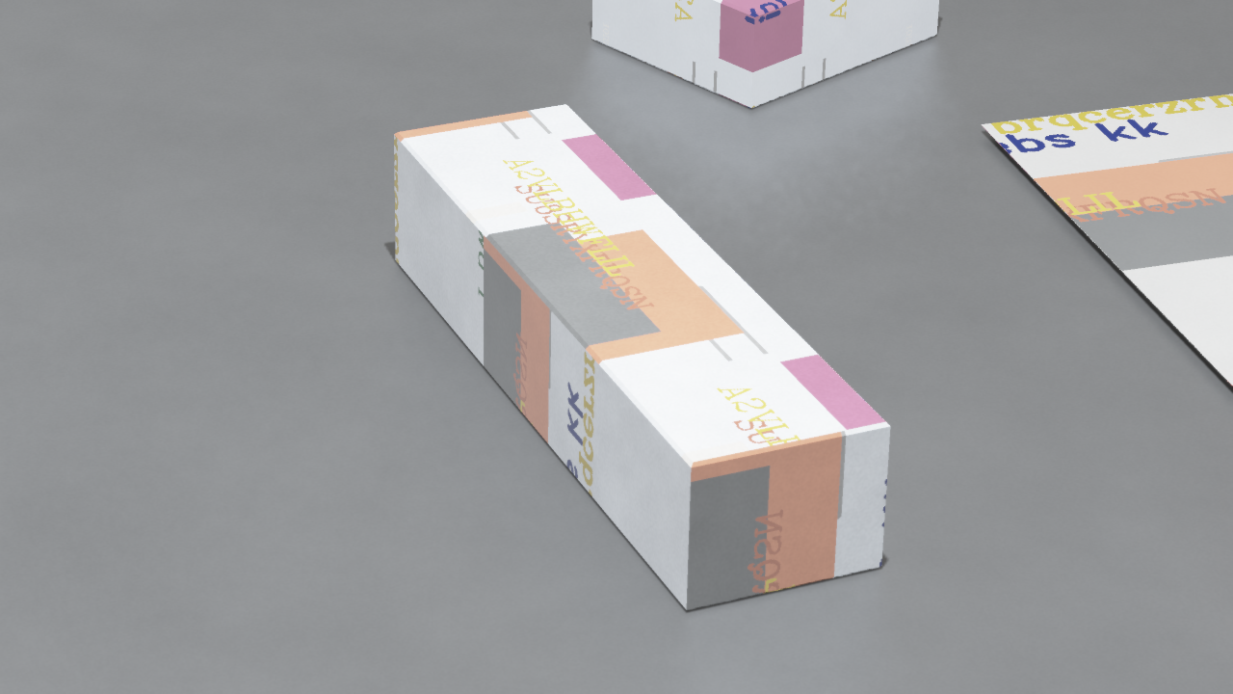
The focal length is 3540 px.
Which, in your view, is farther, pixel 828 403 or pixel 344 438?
pixel 344 438

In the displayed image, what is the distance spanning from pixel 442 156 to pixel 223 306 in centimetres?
6.6

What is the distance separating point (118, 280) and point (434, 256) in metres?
0.08

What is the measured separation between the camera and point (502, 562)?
2.553 feet

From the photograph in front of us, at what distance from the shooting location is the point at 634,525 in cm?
78.1

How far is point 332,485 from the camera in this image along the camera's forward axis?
0.81 metres

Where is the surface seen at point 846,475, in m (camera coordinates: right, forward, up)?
(0.049, 0.762, -0.028)

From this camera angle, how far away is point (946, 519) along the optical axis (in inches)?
31.41

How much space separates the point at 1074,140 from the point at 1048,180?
0.091 ft

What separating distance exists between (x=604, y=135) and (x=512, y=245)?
0.15m

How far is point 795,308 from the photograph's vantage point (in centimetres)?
88.6

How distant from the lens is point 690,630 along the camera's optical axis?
2.478 ft

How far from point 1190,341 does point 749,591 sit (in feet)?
0.53

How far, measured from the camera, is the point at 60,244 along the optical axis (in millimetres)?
910

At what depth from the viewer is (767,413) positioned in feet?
2.51

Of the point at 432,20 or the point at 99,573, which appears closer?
the point at 99,573

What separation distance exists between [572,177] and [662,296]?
0.214ft

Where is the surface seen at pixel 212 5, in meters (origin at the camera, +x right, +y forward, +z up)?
(-0.120, 1.049, 0.101)

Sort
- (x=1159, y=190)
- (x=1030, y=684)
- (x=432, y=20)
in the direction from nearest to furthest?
(x=1030, y=684) < (x=1159, y=190) < (x=432, y=20)

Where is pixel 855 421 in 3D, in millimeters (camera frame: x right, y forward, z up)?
(51, 761, -16)

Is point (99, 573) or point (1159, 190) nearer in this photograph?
point (99, 573)

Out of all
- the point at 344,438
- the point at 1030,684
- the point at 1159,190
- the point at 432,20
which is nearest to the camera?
the point at 1030,684

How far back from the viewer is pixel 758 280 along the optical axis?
0.90 m
